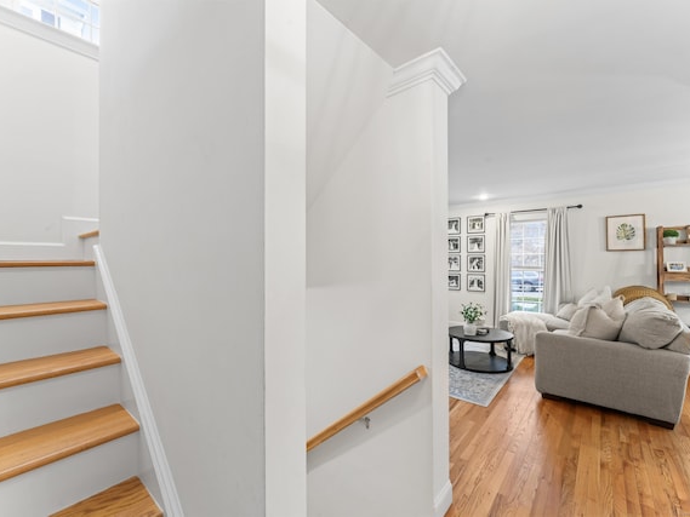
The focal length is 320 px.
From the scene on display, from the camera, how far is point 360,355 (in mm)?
2093

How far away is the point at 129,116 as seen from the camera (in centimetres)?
126

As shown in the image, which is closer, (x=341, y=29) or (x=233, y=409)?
(x=233, y=409)

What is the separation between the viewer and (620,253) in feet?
16.8

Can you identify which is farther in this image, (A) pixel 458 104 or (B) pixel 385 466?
(A) pixel 458 104

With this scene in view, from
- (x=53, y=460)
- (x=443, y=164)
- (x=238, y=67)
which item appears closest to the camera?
(x=238, y=67)

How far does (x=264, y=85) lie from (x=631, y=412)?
3.89 m

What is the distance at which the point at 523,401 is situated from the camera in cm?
330

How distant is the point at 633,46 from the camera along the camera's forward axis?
1.70 metres

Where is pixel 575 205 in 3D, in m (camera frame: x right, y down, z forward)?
(3.80, -0.88, 5.49)

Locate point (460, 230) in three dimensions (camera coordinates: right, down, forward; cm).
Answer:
(237, -58, 677)

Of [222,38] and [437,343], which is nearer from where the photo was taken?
[222,38]

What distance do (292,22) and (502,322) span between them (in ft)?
18.1

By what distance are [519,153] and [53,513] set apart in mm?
4141

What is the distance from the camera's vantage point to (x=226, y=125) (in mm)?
789

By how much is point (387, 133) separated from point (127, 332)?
1.64 m

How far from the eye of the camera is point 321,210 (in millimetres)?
2185

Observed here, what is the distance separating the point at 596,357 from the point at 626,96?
7.17 ft

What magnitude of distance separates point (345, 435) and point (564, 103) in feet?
8.93

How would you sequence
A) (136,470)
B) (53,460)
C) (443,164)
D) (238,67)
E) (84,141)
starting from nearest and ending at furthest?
(238,67) < (53,460) < (136,470) < (443,164) < (84,141)

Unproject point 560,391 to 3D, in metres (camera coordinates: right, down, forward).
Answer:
(2.11, 1.31, 3.25)

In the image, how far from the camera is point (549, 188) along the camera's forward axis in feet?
17.0

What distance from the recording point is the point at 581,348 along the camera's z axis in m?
3.11
